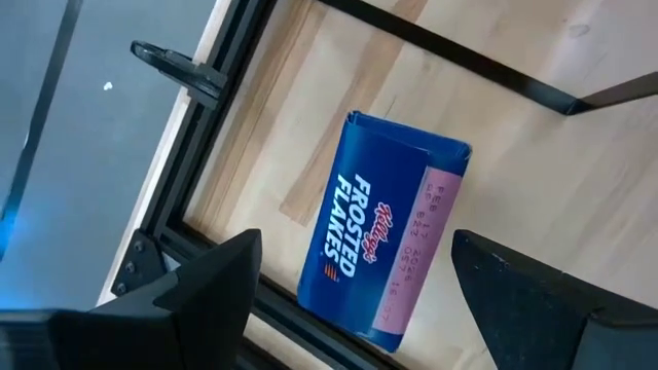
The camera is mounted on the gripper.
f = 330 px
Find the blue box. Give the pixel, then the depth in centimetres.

(386, 242), 10 cm

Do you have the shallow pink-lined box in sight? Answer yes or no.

No.

